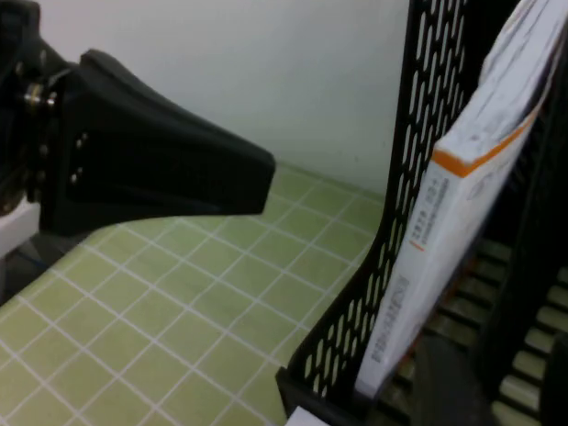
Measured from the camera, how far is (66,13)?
0.726 meters

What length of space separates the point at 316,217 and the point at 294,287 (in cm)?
9.6

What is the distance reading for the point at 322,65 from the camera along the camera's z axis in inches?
21.88

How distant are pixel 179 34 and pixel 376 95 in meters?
0.250

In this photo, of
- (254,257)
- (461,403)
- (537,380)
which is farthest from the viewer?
(254,257)

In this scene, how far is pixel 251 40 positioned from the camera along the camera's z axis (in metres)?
0.587

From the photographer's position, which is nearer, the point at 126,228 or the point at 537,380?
the point at 537,380

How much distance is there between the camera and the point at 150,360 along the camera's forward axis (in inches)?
18.94

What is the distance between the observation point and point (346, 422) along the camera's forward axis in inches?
11.16

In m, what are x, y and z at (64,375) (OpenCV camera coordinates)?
(-0.191, 0.142, 0.481)

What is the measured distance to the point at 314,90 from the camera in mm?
583

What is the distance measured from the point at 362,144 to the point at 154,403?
33.0 centimetres

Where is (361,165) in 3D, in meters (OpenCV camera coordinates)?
(0.085, -0.052, 0.616)

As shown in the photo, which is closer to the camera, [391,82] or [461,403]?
[461,403]

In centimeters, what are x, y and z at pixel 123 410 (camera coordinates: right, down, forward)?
(-13.0, 16.1, 44.9)

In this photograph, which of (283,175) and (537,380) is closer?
(537,380)

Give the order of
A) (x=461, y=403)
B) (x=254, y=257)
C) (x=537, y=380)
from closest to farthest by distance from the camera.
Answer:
1. (x=461, y=403)
2. (x=537, y=380)
3. (x=254, y=257)

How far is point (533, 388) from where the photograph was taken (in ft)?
1.313

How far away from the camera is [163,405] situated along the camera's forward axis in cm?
44.8

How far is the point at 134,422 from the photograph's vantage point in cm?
44.0

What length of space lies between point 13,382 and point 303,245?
0.292 m

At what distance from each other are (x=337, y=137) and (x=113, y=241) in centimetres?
26.8

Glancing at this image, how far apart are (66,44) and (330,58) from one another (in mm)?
418
